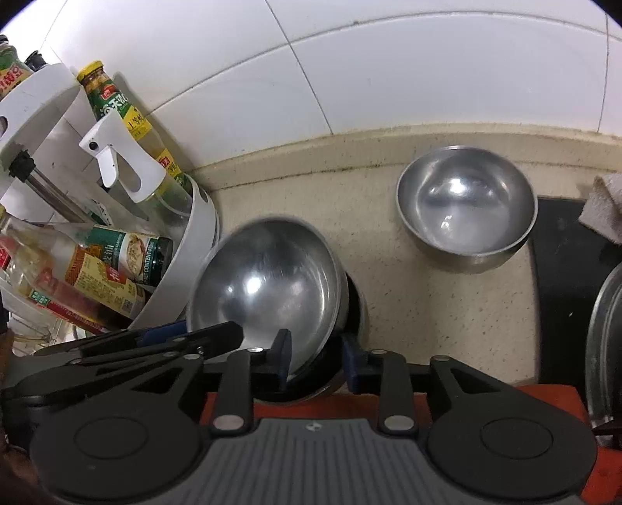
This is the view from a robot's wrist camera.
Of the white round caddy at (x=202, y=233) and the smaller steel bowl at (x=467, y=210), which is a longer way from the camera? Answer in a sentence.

Between the white round caddy at (x=202, y=233) and the smaller steel bowl at (x=467, y=210), the more distant from the lens is the white round caddy.

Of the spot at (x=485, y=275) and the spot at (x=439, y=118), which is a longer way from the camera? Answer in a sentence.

Between the spot at (x=485, y=275) and the spot at (x=439, y=118), the more distant from the lens is the spot at (x=439, y=118).

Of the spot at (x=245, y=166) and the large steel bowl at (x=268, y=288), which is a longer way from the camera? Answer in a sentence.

Between the spot at (x=245, y=166) and the large steel bowl at (x=268, y=288), the more distant from the lens is the spot at (x=245, y=166).

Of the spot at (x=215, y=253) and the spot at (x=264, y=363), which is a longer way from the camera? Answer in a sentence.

Between the spot at (x=215, y=253) and the spot at (x=264, y=363), the more distant from the lens is the spot at (x=215, y=253).

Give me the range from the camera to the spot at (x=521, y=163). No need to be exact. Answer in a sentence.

The distance from the camera to the spot at (x=521, y=163) comes out to 24cm.

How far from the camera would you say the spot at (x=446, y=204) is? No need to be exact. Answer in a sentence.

The spot at (x=446, y=204) appears at a camera distance of 22cm.

